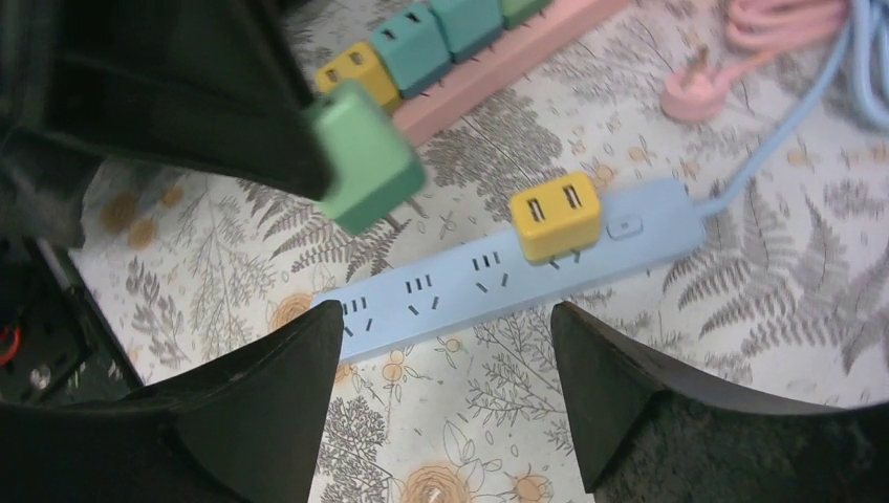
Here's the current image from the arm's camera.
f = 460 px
### Is the tool tip closer to the blue power strip at column 451, row 288 or the pink power strip at column 504, row 68?
The blue power strip.

### What is the lateral distance, with direction, from the gripper tips to the yellow plug in meters? A rough figure will do.
Right 0.05 meters.

### How far does the arm still need to advance before the fingertips are even with the yellow plug in meters? A rough figure will do.
0.07 meters.

